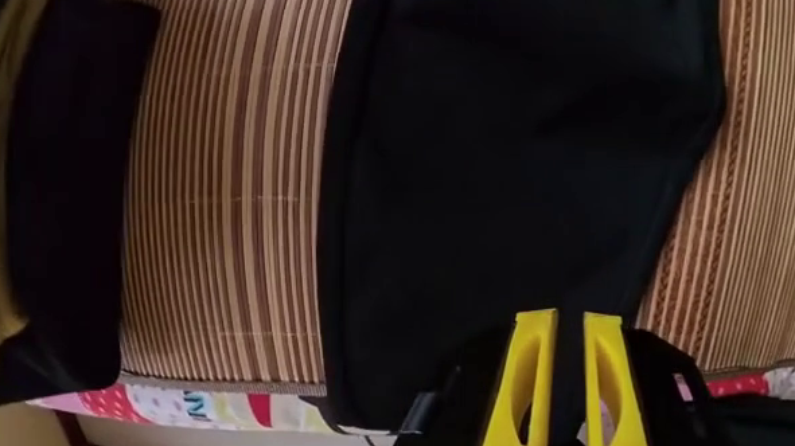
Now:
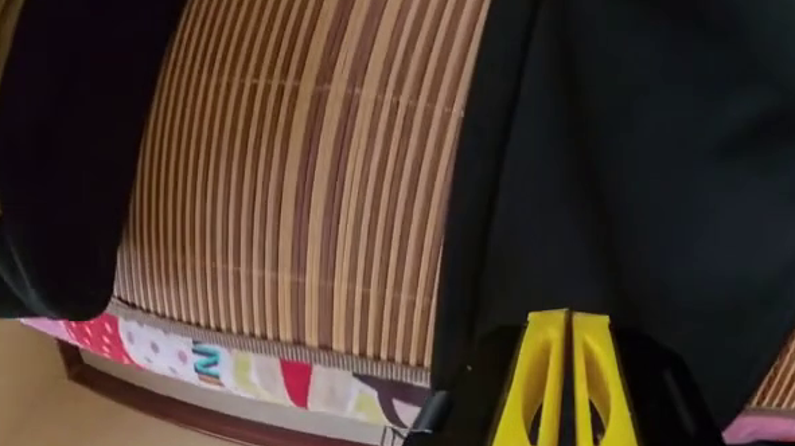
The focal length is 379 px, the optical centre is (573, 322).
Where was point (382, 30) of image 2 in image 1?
[265, 151]
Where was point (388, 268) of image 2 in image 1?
[305, 315]
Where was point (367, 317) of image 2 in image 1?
[299, 353]
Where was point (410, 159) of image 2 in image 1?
[303, 237]
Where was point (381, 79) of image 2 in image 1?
[272, 186]
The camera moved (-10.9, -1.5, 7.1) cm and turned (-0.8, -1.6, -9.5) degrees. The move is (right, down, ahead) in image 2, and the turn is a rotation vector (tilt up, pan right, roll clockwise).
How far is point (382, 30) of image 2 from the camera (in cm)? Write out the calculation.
In image 1: (265, 151)
Lens distortion: too large to triangulate
Depth ≈ 16.3 cm
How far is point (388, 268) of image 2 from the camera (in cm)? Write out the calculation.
In image 1: (305, 315)
Lens distortion: too large to triangulate
Depth ≈ 22.7 cm
